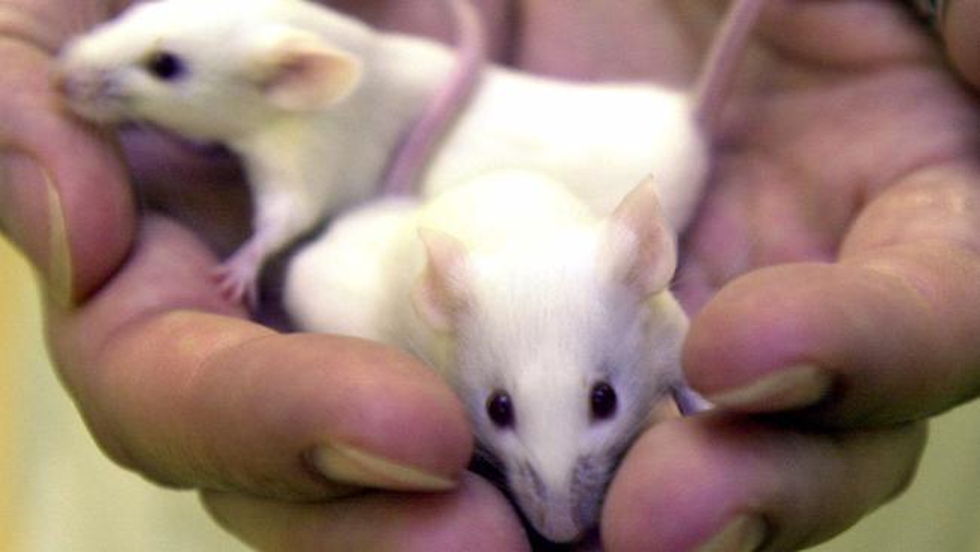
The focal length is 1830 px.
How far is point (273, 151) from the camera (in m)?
0.245
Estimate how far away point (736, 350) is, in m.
0.156
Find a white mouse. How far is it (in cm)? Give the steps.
Position in the image: (514, 322)
Opposite edges: (343, 216), (650, 406)
Size in the image = sqrt((650 - 343)^2 + (406 - 216)^2) = 361 px
Physical size ≈ 3.7 cm
Depth = focal length * physical size / size in the image = 1830 * 3.7 / 361 = 18.8 cm
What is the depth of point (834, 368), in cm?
15.8
